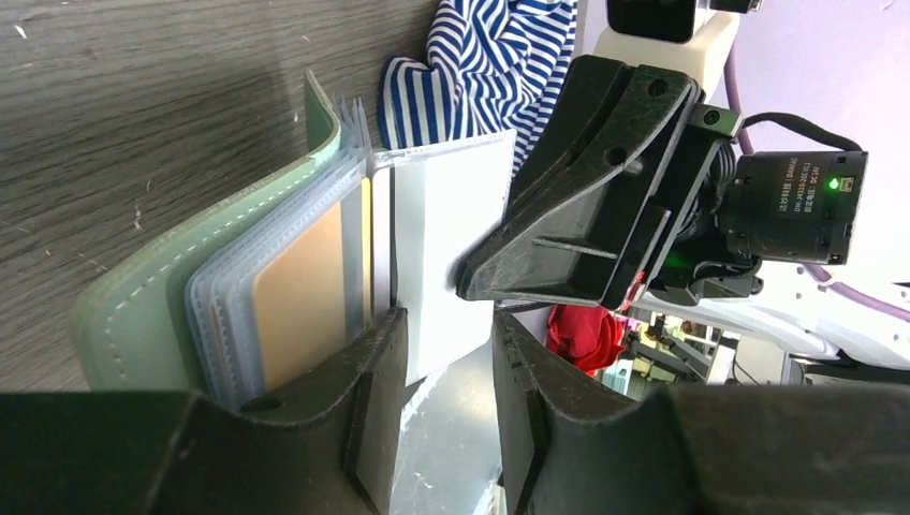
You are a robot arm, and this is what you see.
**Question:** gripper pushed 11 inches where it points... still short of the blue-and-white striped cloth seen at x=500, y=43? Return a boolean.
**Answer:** false

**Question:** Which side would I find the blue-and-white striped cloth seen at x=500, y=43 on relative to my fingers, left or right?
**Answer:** right

